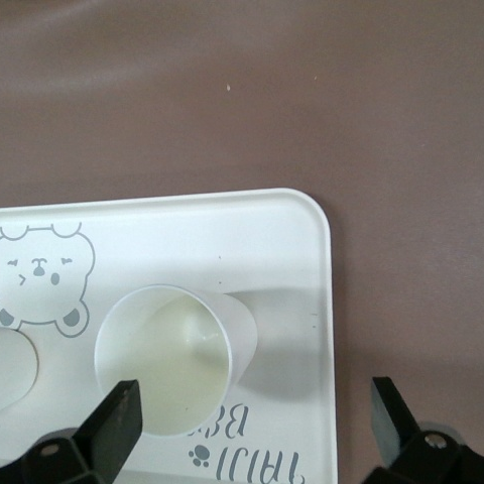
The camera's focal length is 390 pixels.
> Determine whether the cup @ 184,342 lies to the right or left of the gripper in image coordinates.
left
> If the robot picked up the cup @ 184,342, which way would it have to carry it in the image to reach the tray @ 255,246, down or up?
up
